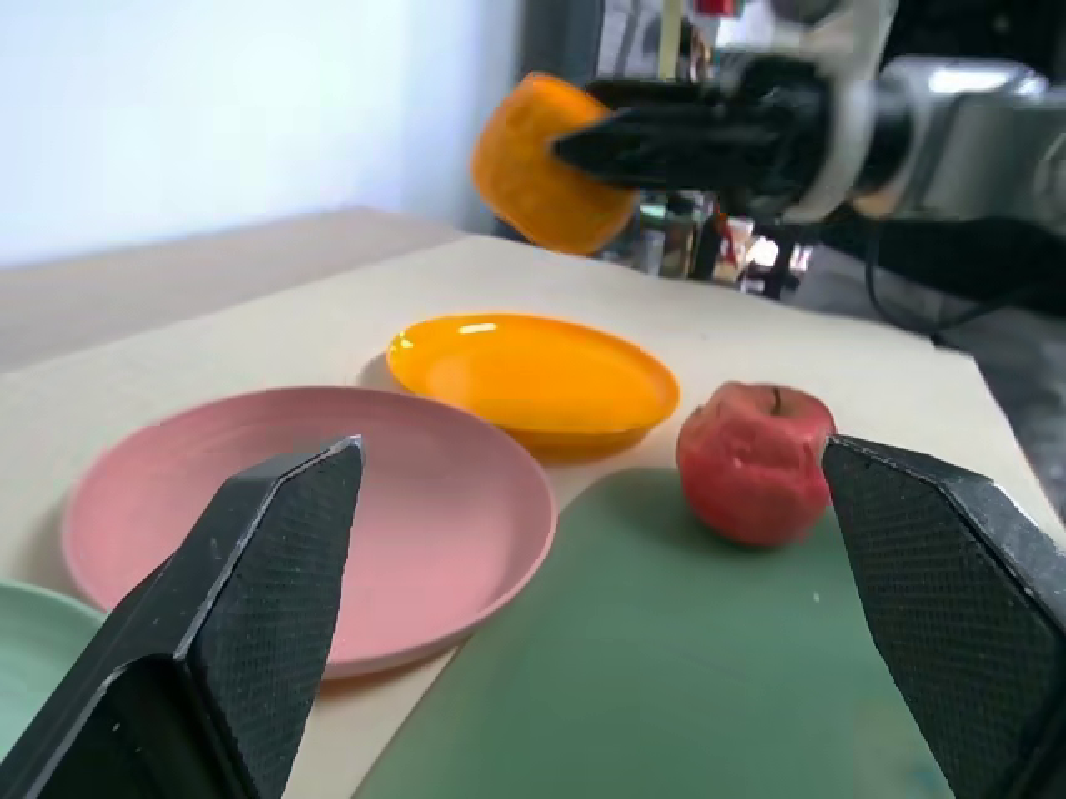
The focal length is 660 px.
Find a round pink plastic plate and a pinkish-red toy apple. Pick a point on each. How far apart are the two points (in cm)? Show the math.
Round pink plastic plate: pixel (453, 528), depth ≈ 30.1 cm
Pinkish-red toy apple: pixel (750, 445), depth ≈ 29.6 cm
Offset in the image plane ≈ 14.0 cm
Depth offset = 30.1 - 29.6 = 0.5 cm
Straight-line distance = √(offset in the image plane² + depth offset²) = √(14.0² + 0.5²) = 14.0 cm
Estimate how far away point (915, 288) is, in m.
0.806
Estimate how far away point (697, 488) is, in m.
0.313
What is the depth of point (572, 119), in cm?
25.7
